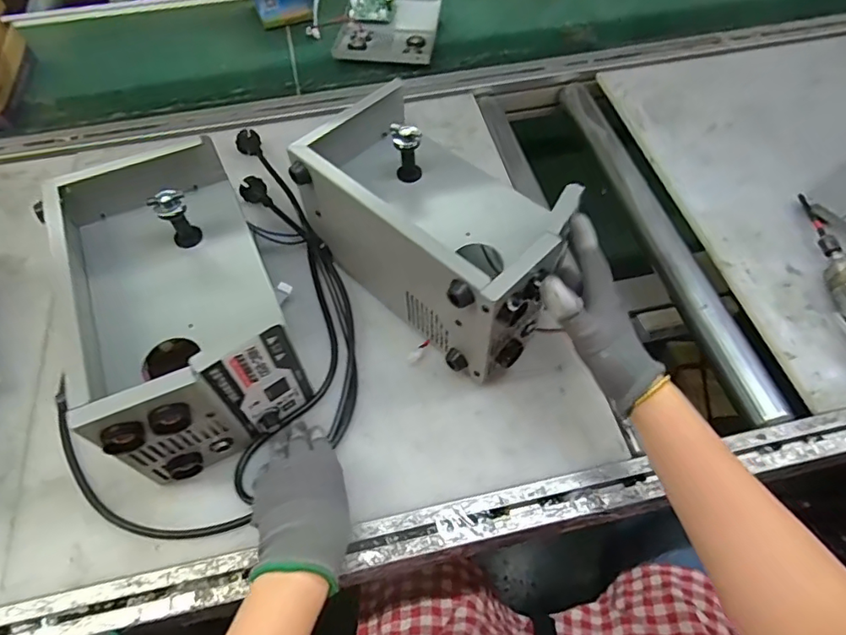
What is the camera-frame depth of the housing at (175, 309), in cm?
52.0
